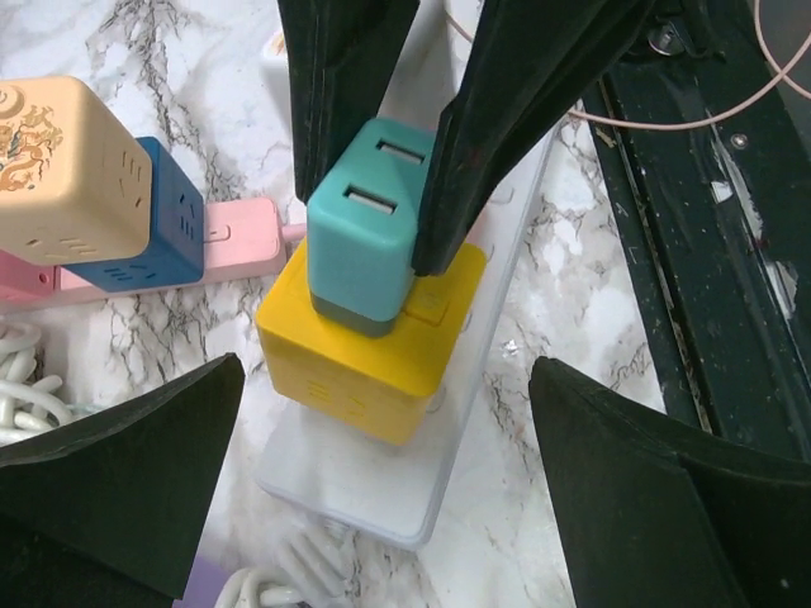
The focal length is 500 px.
Measured against the beige cube at pixel (74,170), does the teal adapter at pixel (364,205) sit left or right in the frame?

Right

Suppose the beige cube at pixel (74,170) doesn't move. Would the teal adapter at pixel (364,205) have to travel farther from the camera or closer to the camera to reach it?

Farther

If the beige cube at pixel (74,170) had to go to where the yellow cube at pixel (373,383) is, what would the move be in the camera's left/right, up/down and forward/back directions? In m, please.

0.114 m right / 0.073 m down / 0.038 m back

To get the yellow cube at pixel (373,383) to the teal adapter at pixel (364,205), which way does it have to go in the frame: down or up?

Up

